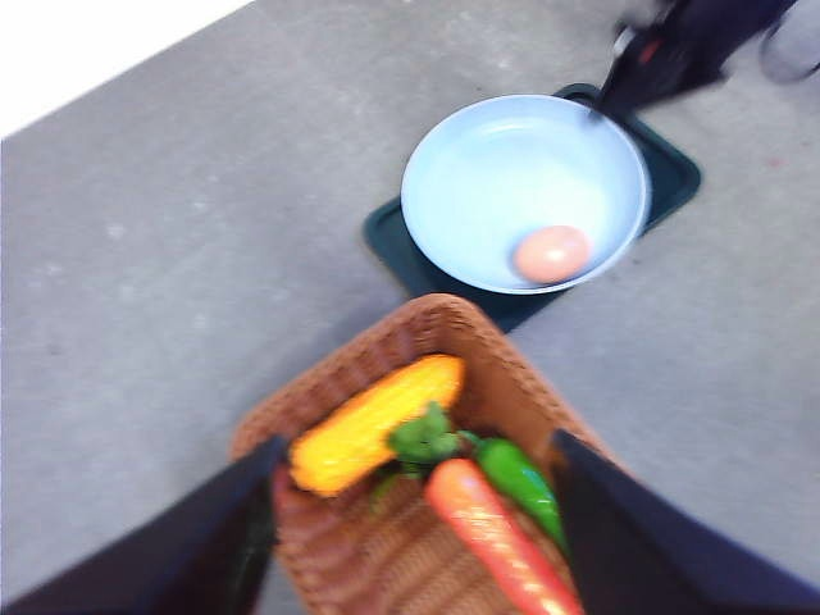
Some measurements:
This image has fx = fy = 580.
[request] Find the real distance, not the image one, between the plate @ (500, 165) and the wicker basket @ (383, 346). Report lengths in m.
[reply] 0.228 m
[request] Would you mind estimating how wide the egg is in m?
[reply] 0.065 m
